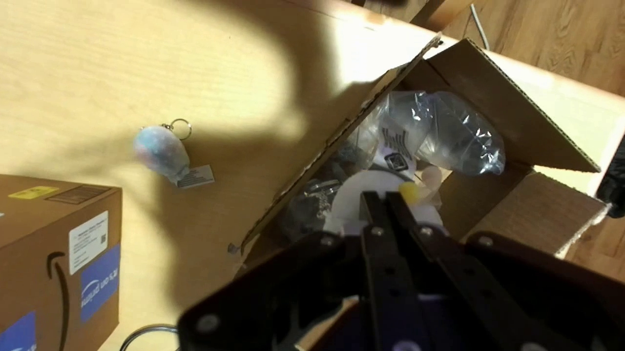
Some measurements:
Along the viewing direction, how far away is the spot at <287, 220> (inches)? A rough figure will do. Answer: 15 in
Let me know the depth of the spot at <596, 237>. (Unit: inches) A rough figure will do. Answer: 55 in
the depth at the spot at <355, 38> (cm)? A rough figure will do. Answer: 46 cm
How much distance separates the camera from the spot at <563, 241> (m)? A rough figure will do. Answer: 0.29 m
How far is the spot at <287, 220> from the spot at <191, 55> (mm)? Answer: 253 mm
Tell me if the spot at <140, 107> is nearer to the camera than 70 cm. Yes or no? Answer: yes
